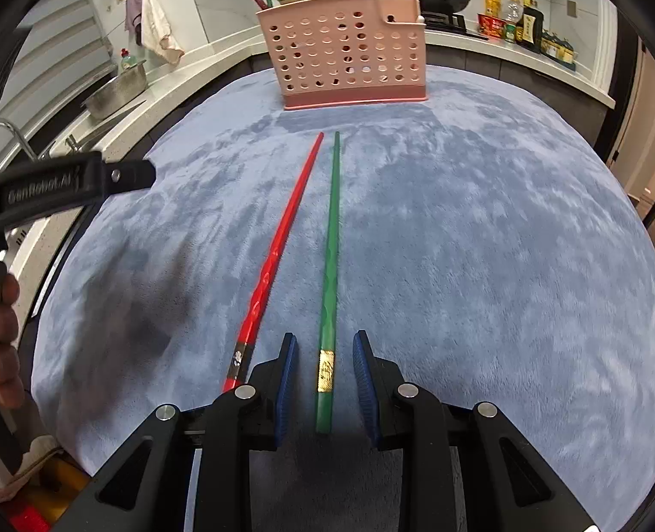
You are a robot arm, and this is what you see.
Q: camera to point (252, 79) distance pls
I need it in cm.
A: About 46.5 centimetres.
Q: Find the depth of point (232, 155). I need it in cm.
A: Approximately 24.6 centimetres.
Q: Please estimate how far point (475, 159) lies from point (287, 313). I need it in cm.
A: Somewhere around 19.2 centimetres.
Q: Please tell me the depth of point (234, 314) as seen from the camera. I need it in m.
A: Depth: 0.144 metres.
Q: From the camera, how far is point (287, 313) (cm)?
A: Roughly 13.9 centimetres.
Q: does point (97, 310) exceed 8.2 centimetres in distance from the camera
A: yep
